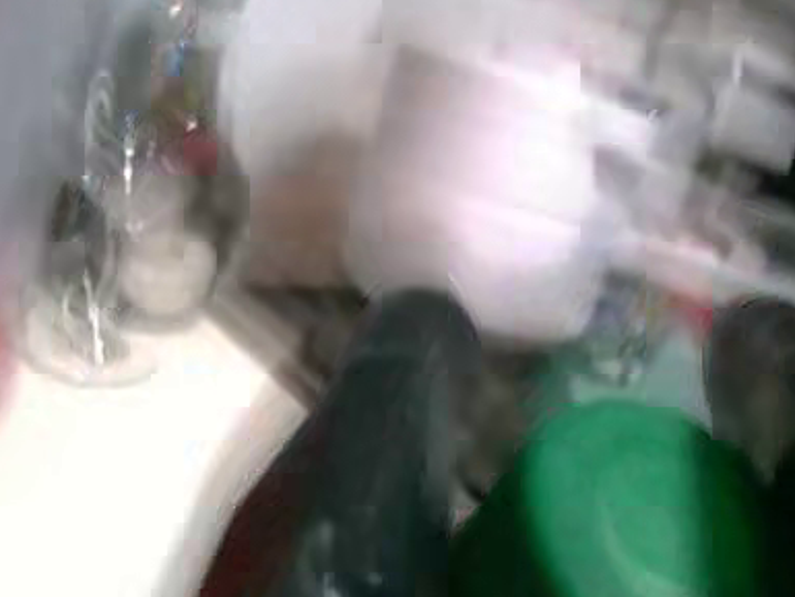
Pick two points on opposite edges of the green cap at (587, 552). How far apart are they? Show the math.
Physical size ≈ 2.9 cm
Edge pixels: (453, 552), (773, 552)
Size in pixels = 773 - 453 = 320 px
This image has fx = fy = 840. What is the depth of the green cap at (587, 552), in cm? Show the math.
Distance from the camera = focal length × physical size / size in pixels = 840 × 2.9 / 320 = 7.6 cm
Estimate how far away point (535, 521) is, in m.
0.070
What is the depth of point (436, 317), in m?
0.091
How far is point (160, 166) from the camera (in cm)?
45.2
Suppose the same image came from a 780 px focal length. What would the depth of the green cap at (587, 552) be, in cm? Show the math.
Distance from the camera = focal length × physical size / size in pixels = 780 × 2.9 / 320 = 7.1 cm
